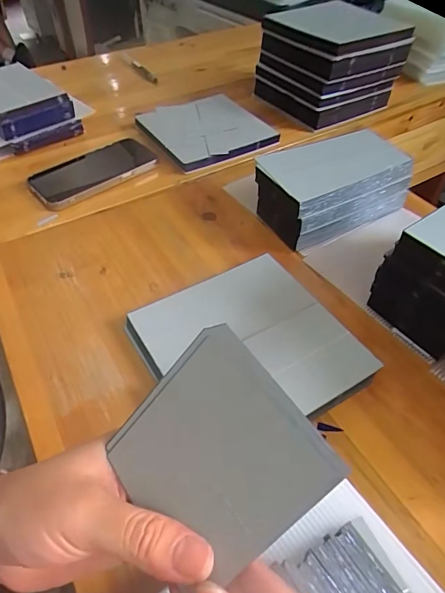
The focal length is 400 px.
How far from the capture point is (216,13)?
5.291ft

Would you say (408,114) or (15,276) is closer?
(15,276)

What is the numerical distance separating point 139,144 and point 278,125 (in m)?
0.212

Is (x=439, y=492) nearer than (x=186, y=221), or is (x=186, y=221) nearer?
(x=439, y=492)

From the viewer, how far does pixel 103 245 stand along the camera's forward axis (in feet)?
1.431

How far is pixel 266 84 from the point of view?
2.170 feet

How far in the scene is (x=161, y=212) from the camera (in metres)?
0.480

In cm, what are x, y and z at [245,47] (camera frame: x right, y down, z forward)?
(4.8, -51.9, 84.4)

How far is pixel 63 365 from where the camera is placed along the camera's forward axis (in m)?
0.338

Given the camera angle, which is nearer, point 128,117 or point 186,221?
point 186,221

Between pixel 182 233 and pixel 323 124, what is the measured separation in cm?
31.3

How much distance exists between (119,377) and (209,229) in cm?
20.8

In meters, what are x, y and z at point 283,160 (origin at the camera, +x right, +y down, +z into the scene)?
(0.069, -0.155, 0.461)

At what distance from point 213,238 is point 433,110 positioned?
55.0 cm

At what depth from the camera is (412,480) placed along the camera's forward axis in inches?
10.90

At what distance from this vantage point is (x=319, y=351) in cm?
32.1

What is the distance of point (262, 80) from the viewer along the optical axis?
65.9 cm

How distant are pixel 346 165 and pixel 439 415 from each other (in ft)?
0.930

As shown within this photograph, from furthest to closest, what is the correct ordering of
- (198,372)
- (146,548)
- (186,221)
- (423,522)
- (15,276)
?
(186,221) → (15,276) → (423,522) → (198,372) → (146,548)

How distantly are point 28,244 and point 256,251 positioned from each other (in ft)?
0.823

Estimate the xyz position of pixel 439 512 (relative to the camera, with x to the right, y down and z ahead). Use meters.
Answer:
(0.144, 0.143, 0.264)

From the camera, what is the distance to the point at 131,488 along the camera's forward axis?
0.178 meters

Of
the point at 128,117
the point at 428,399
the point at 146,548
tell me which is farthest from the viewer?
the point at 128,117
